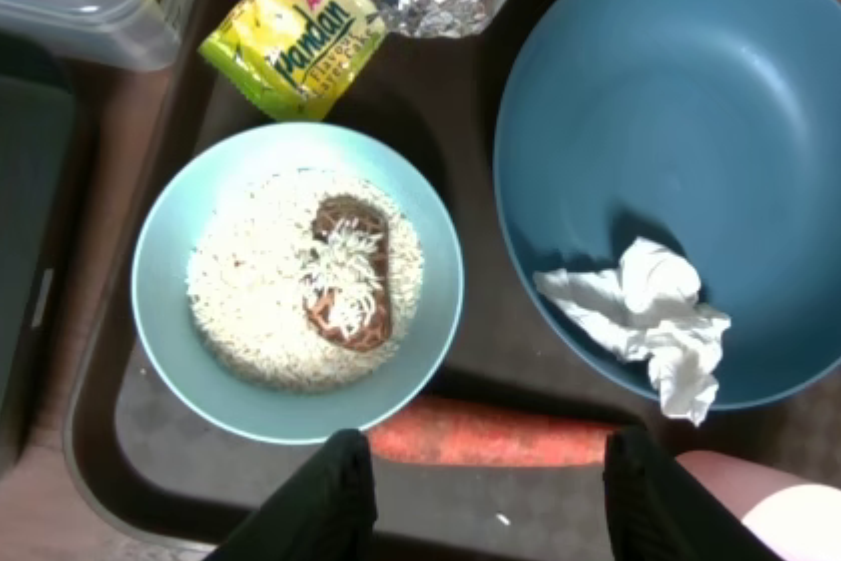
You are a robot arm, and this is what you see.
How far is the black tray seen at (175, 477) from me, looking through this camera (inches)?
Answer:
Around 10.8 inches.
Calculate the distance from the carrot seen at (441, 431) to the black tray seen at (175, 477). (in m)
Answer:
It comes to 0.116 metres.
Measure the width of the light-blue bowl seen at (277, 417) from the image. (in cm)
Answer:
The light-blue bowl seen at (277, 417): about 12.1 centimetres.
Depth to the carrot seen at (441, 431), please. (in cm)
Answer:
The depth is 26.9 centimetres.
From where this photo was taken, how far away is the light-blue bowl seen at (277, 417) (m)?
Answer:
Roughly 0.251 metres from the viewpoint.
